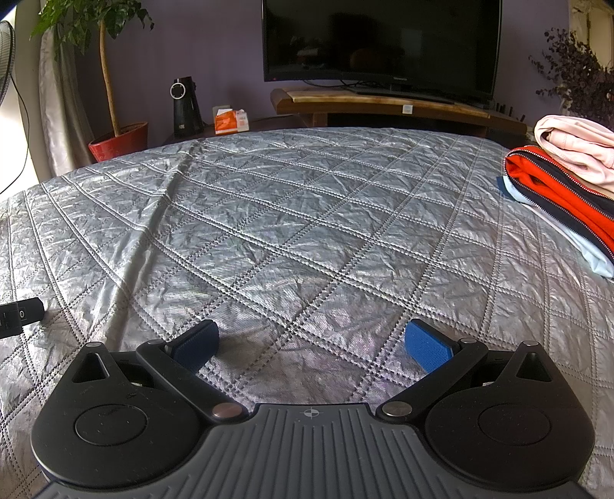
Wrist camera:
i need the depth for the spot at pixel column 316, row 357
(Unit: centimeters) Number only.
14.7
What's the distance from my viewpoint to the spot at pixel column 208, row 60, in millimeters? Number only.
1015
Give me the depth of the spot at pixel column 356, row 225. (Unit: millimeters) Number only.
244
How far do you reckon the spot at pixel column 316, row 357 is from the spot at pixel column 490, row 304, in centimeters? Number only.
12.6
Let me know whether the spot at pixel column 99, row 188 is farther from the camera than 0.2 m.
Yes
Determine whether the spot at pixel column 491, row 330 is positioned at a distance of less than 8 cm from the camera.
No
